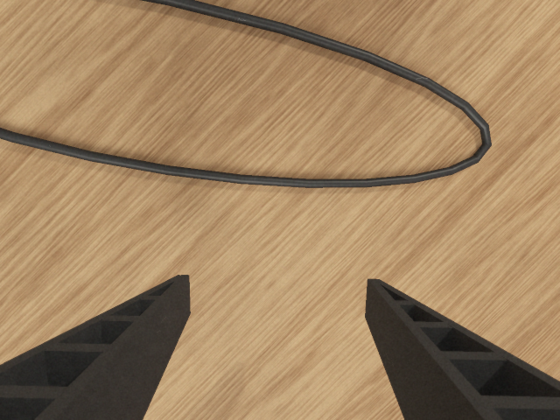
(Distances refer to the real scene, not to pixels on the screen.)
The distance from the point at (x=314, y=58) to the point at (x=48, y=325) is 20 centimeters.
From where the picture was taken, the point at (x=80, y=109) is about 17 centimeters away.
From the viewpoint of this photo, the point at (x=48, y=325) is 19 centimeters away.
The Euclidean distance from the point at (x=80, y=109) to the point at (x=323, y=309) measures 17 centimeters.
